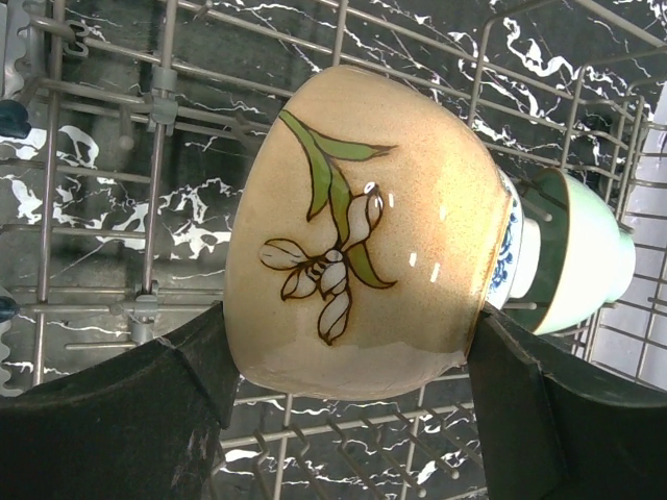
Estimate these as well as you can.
1. Estimate the tan bowl's real width, not how big it looks in the image.
That'd be about 6.8 centimetres.
2. Please tell me the depth of the tan bowl as seen from the camera.
Estimated at 11.1 centimetres.
3. What's the z-distance of the dish rack from the camera?
Looks like 40.2 centimetres.
